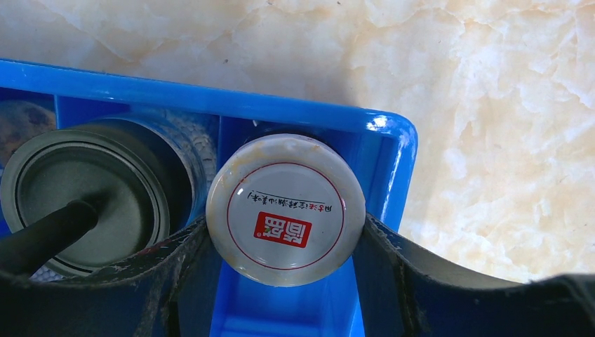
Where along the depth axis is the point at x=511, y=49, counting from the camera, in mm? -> Looking through the camera, the point at x=511, y=49 is about 199 mm away.
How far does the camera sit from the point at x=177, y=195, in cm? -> The depth of the point at x=177, y=195 is 12.1 cm.
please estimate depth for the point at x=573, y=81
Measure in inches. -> Measured from the camera, the point at x=573, y=81 is 8.0 in away.
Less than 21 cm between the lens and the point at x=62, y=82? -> Yes
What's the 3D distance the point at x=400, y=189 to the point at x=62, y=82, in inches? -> A straight line from the point at x=400, y=189 to the point at x=62, y=82 would be 6.0 in long.
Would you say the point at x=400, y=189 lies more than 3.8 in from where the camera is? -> Yes
